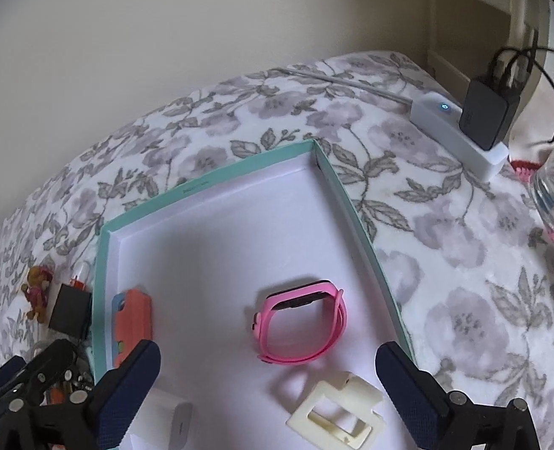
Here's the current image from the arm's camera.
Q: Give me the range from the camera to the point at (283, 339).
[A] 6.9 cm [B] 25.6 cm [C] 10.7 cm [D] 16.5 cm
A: [D]
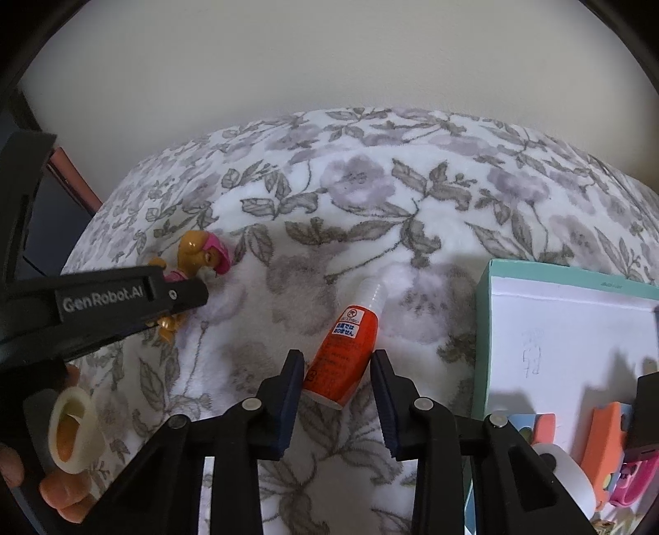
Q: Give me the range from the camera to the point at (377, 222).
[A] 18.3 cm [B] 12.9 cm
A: [A]
